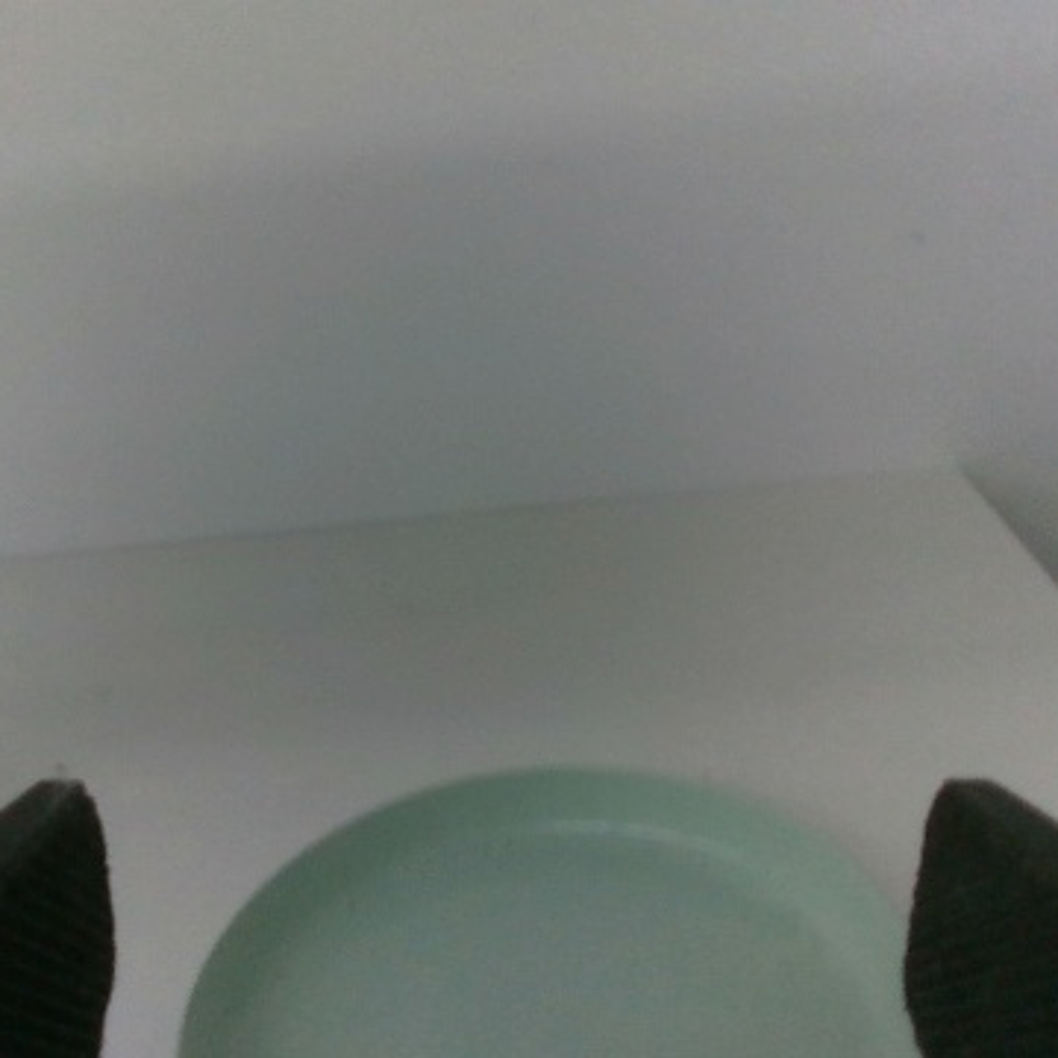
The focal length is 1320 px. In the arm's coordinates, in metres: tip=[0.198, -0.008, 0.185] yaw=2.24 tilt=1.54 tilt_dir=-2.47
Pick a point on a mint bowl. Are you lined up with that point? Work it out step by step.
Mint bowl: pixel (548, 918)
Where the gripper would land if lowered straight down: below the picture
Offset right in the picture ≈ 0.005 m
Offset up in the picture ≈ 0.216 m
Picture right, in the arm's axes = (cos(yaw), sin(yaw)) = (cos(2.24), sin(2.24)) = (-0.620, 0.784)
Picture up, in the arm's axes = (-sin(yaw), cos(yaw)) = (-0.784, -0.620)
Move = offset right × picture right + offset up × picture up = 0.005 × (-0.620, 0.784) + 0.216 × (-0.784, -0.620) = (-0.172, -0.130) m
Target = tip + move = (0.198, -0.008) + (-0.172, -0.130) = (0.026, -0.138) m
Length of the move = √((-0.172)² + (-0.130)²) = 0.216 m
Lined up (within 0.02 m)? 0.216 ≥ 0.02, so no
